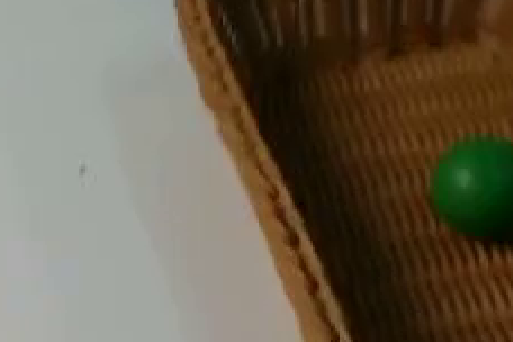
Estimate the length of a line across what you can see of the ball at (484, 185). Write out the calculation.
Actual size ≈ 4.4 cm
Edge pixels: (484, 136), (484, 241)
Apparent size = 241 - 136 = 105 px
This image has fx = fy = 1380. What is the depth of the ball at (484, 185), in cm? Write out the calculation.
Depth = focal length · actual size / apparent size = 1380 · 4.4 / 105 = 57.8 cm
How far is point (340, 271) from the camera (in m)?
0.57
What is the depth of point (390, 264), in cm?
57.3
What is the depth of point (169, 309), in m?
0.56
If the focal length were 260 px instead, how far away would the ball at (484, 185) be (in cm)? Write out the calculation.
Depth = focal length · actual size / apparent size = 260 · 4.4 / 105 = 10.9 cm
